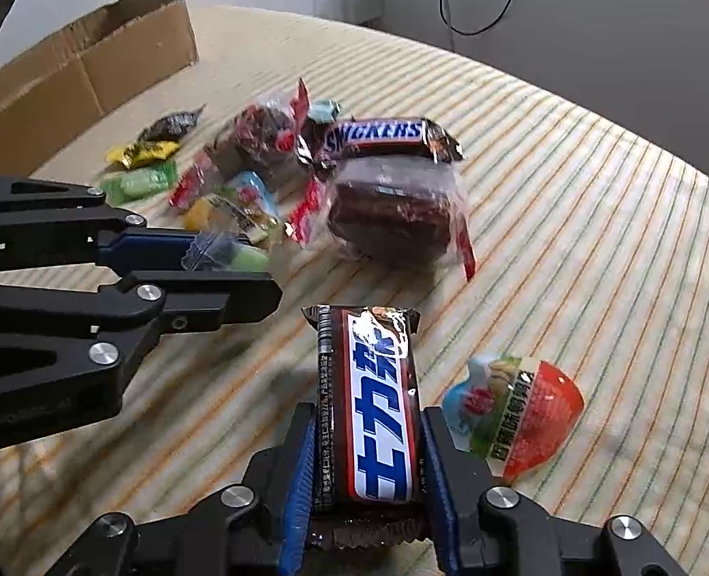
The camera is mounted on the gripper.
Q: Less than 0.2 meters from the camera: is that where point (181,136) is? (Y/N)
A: N
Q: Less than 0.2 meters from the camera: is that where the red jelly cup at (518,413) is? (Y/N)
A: Y
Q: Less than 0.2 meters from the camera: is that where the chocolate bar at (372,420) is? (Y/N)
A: Y
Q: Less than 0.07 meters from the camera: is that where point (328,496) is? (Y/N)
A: N
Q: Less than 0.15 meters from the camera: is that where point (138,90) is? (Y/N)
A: N
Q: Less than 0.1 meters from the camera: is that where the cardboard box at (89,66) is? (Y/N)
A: N
